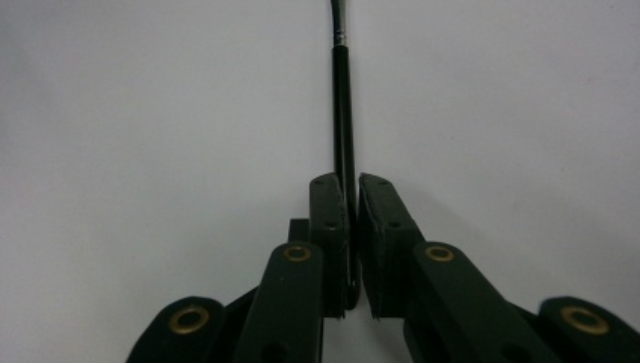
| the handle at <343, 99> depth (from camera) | 5.2 inches |
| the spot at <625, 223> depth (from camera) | 4.1 inches |
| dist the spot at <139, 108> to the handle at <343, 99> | 3.5 inches |
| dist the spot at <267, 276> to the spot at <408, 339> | 1.5 inches |
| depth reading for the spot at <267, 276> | 2.5 inches |
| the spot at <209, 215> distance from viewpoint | 4.7 inches |
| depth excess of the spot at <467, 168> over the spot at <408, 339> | 1.7 inches |
